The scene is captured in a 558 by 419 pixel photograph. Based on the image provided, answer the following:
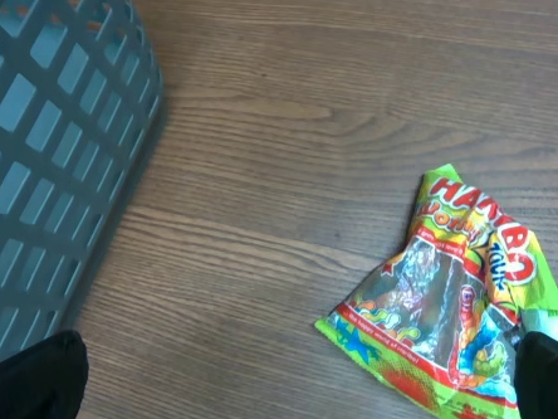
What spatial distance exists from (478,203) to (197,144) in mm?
235

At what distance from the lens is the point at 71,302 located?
1.013 feet

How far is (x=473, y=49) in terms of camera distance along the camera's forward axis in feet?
1.18

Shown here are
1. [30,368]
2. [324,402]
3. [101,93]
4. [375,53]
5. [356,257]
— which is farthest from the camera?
[375,53]

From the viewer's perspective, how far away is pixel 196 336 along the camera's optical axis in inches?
12.43

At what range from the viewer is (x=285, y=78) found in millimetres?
377

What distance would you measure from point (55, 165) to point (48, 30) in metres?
0.07

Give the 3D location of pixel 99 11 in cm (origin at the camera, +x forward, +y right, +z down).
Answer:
(23.7, -10.3, -11.3)

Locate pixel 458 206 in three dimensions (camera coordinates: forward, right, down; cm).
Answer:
(28.5, 12.8, -0.2)

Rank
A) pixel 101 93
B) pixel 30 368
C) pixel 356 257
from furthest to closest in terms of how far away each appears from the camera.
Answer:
pixel 356 257
pixel 101 93
pixel 30 368

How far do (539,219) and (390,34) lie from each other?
0.21 metres

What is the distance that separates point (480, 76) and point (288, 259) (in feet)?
0.77

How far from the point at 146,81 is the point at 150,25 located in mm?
150

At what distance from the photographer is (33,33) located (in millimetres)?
199

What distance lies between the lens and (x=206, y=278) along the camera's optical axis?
1.078ft

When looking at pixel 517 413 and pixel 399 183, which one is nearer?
pixel 517 413

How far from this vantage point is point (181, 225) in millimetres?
345

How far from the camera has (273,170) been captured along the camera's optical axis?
350mm

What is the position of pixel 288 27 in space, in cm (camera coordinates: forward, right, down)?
(39.5, 1.0, -17.7)

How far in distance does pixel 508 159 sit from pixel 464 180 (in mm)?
41

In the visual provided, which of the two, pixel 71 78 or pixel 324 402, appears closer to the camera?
pixel 71 78

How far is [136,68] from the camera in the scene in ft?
0.94

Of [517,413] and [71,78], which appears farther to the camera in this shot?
[71,78]
